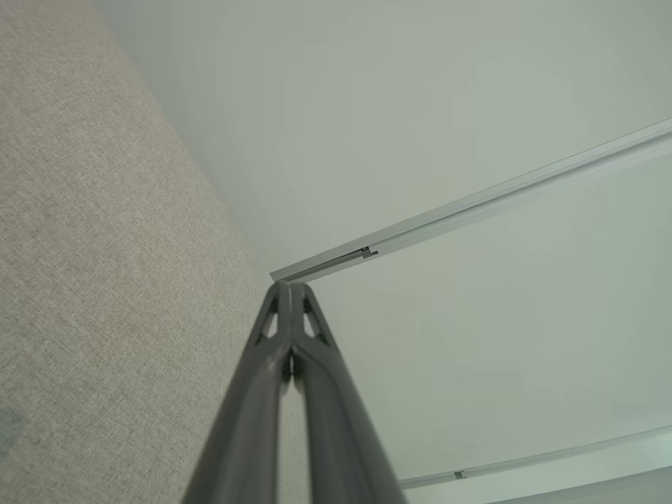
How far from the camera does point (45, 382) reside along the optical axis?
137mm

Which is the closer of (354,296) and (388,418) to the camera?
(354,296)

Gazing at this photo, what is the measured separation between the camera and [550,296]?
2.952 ft

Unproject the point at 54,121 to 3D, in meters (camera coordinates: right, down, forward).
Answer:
(-0.179, -0.085, 0.200)

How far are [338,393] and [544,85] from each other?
0.771 metres

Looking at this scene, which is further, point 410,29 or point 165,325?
point 410,29

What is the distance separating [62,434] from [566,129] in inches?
33.64

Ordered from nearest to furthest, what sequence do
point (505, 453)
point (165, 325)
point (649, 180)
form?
point (165, 325) → point (649, 180) → point (505, 453)

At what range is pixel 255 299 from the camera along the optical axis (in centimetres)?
38.4

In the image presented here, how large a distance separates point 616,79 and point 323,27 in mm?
531

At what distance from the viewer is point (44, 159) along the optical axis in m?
0.181

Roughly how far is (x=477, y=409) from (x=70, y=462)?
1206 millimetres

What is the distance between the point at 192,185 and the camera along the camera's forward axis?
357 millimetres

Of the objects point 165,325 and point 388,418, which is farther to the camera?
point 388,418

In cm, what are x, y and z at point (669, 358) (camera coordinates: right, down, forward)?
(98.0, 31.2, 104.1)

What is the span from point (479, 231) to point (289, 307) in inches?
30.95

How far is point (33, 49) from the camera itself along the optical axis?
20.7cm

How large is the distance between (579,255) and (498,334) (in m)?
0.276

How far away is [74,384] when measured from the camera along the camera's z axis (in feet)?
0.488

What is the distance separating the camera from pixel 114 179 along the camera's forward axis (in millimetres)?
233

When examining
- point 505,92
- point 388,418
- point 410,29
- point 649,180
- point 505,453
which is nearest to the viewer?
point 410,29

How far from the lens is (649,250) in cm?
84.0

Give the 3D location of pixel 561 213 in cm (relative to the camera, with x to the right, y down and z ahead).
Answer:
(48.5, -8.3, 78.0)
